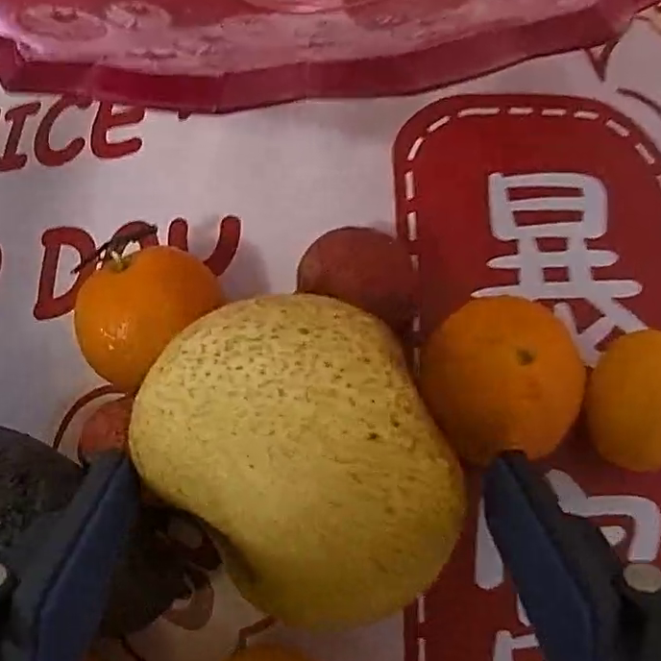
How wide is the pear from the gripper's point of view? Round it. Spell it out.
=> four centimetres
